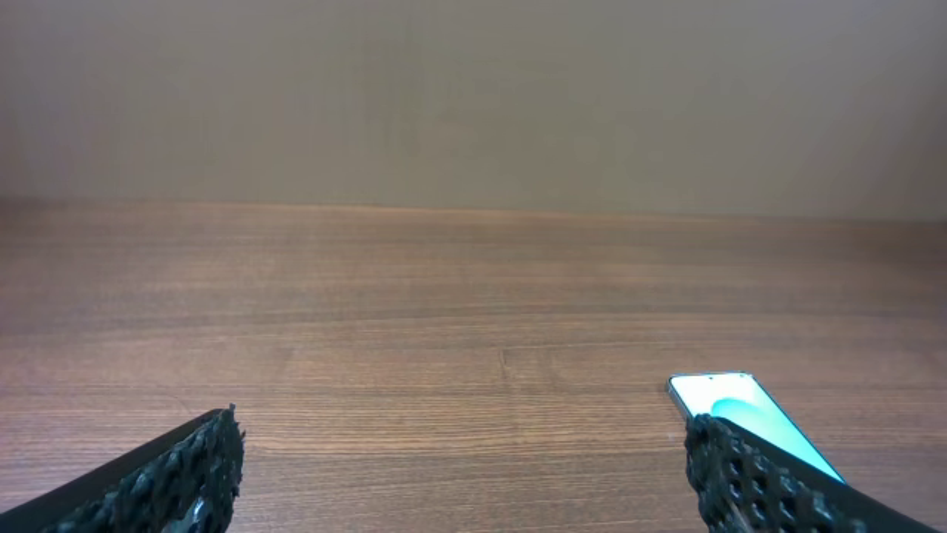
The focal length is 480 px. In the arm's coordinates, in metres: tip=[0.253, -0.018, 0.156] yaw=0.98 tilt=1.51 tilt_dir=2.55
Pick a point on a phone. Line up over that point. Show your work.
Phone: at (725, 394)
Spot straight below the gripper: below the picture
Gap right in the picture ≈ 0.195 m
Gap up in the picture ≈ 0.192 m
Picture right, in the arm's axes = (cos(yaw), sin(yaw)) = (cos(0.98), sin(0.98)) = (0.557, 0.830)
Picture up, in the arm's axes = (-sin(yaw), cos(yaw)) = (-0.830, 0.557)
Move = gap right · picture right + gap up · picture up = 0.195 · (0.557, 0.830) + 0.192 · (-0.830, 0.557) = (-0.051, 0.269) m
New position = tip + move = (0.253, -0.018) + (-0.051, 0.269) = (0.202, 0.251) m
Distance to move = √((-0.051)² + 0.269²) = 0.274 m
Lined up already (within 0.02 m)? 0.274 ≥ 0.02, so no
